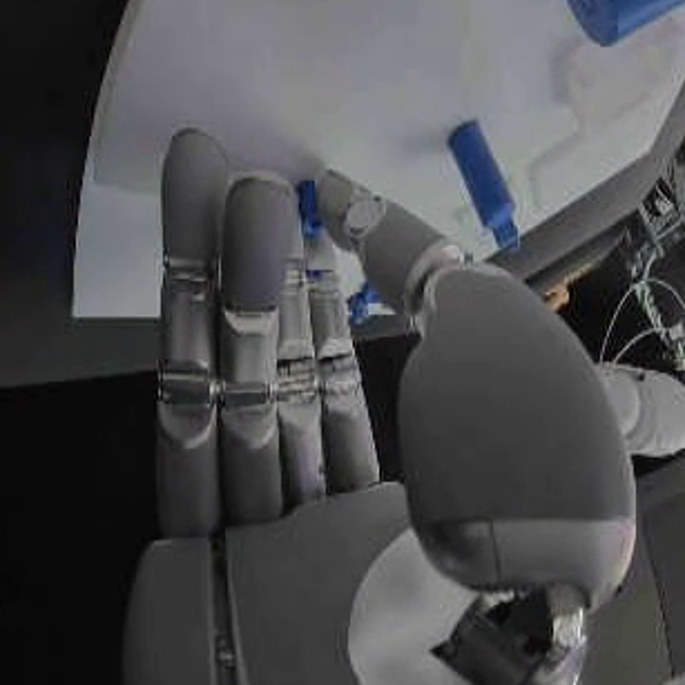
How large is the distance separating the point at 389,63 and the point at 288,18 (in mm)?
38

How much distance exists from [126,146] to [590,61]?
21.1 cm

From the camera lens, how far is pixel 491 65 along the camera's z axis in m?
0.093

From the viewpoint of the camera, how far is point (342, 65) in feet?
0.264

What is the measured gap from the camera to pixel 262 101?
0.083m

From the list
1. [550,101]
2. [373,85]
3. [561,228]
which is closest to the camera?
[373,85]

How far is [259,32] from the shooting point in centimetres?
6.3

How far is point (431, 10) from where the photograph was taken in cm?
6.9

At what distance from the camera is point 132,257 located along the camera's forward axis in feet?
0.419

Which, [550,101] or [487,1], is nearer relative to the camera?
[487,1]

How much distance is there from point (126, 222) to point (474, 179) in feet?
0.492

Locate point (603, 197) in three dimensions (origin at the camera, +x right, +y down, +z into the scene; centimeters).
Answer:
(37.7, -16.5, 30.7)

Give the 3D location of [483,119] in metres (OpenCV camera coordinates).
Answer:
(0.068, -0.088, 0.121)

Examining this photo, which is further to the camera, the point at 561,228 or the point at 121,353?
the point at 561,228

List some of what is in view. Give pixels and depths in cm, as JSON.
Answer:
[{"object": "bar", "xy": [483, 184], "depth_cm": 10.9}, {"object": "board", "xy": [364, 1], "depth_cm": 6.3}]

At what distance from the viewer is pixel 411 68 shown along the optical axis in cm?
8.7

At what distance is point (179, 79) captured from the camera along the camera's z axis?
0.215 feet

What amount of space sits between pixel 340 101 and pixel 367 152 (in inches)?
1.20
